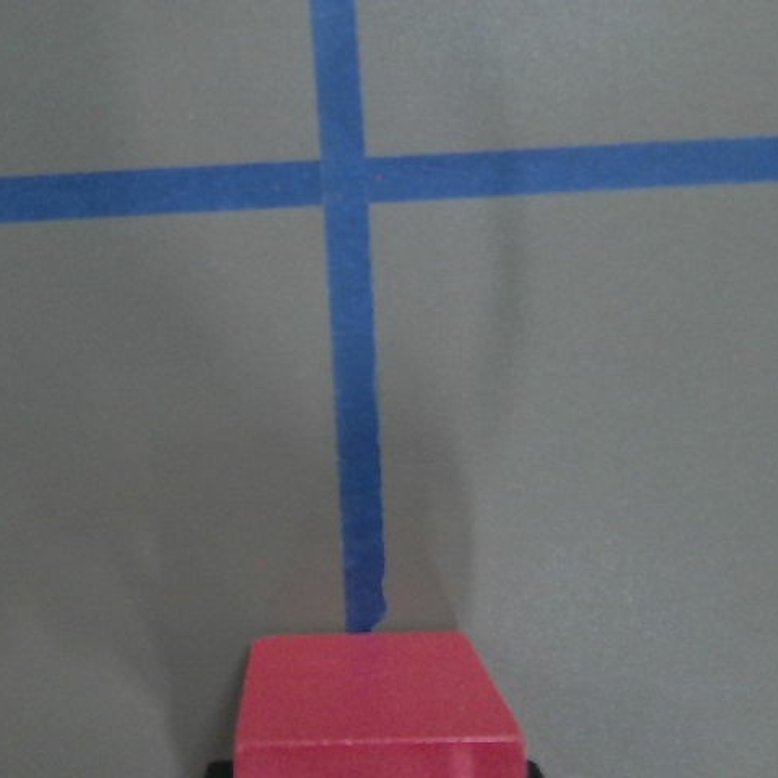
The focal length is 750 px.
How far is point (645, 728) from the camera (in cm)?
18.1
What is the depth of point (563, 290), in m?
0.170
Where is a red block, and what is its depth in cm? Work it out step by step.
Pixel: (370, 705)
Endpoints: (240, 704), (506, 704)
Apparent span = 506 - 240 = 266 px
True span ≈ 5.1 cm
Distance from the camera = focal length * true span / apparent span = 750 * 5.1 / 266 = 14.4 cm
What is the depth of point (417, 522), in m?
0.176
